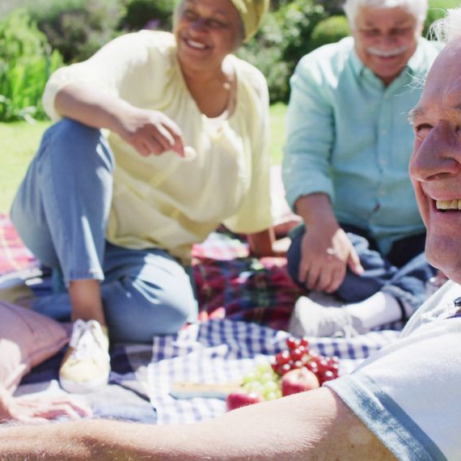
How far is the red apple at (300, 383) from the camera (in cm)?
359.0
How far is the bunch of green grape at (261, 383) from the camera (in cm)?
372.3
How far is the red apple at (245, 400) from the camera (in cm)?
357.2
